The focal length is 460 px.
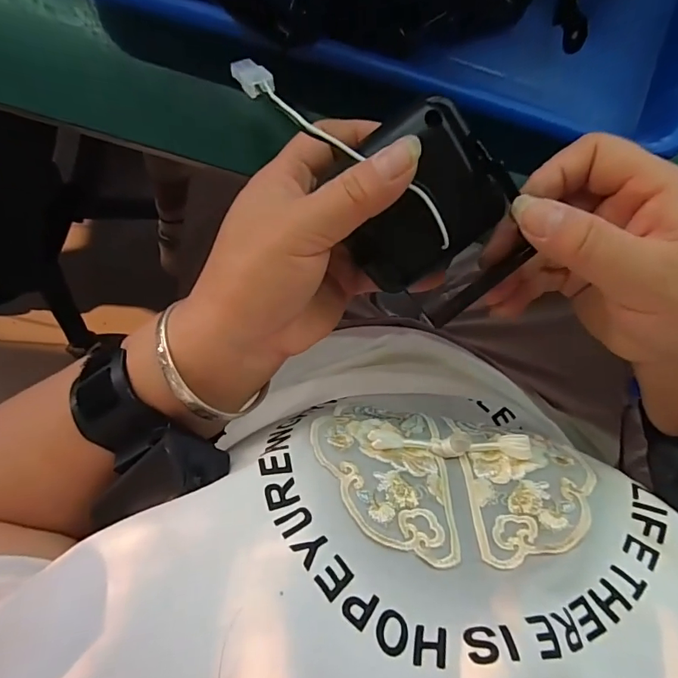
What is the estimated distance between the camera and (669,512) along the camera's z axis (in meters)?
0.195

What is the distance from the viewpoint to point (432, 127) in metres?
0.193

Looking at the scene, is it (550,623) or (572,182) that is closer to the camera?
(550,623)

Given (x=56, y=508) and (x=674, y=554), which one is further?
(x=56, y=508)

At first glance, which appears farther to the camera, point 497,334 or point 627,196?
point 497,334

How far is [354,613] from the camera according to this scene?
15.2 centimetres

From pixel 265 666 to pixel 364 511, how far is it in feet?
0.215

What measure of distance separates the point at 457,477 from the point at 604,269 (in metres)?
0.106

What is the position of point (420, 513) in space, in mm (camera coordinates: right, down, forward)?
(34, 73, 189)

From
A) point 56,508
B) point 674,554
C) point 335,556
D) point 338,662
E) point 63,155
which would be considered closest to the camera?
point 338,662

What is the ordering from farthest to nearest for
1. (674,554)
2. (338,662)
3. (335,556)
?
1. (674,554)
2. (335,556)
3. (338,662)

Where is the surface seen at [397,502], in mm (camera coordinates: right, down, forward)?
(25, 69, 190)

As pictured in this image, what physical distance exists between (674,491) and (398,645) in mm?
144

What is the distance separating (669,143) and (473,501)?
8.26 inches

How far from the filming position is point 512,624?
153 mm

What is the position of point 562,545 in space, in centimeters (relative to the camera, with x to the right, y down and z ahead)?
(8.9, 8.2, 17.9)

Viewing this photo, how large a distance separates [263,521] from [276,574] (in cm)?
2.3

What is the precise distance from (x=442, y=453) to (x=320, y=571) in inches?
3.33

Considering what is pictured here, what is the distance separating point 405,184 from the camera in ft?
0.612

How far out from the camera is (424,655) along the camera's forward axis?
0.484 ft

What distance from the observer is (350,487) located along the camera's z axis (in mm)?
189

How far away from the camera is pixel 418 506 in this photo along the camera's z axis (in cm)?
19.1

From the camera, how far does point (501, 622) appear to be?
0.506 feet
